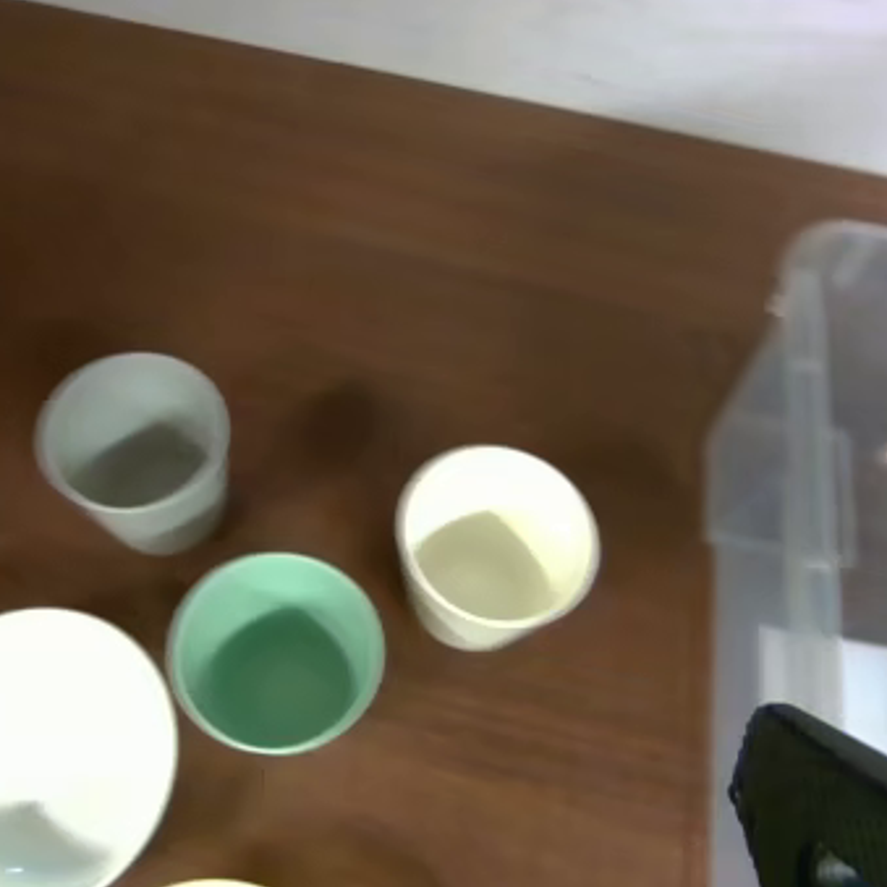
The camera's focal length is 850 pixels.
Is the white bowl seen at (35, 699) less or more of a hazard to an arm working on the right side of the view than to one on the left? less
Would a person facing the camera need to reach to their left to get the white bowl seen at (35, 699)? no
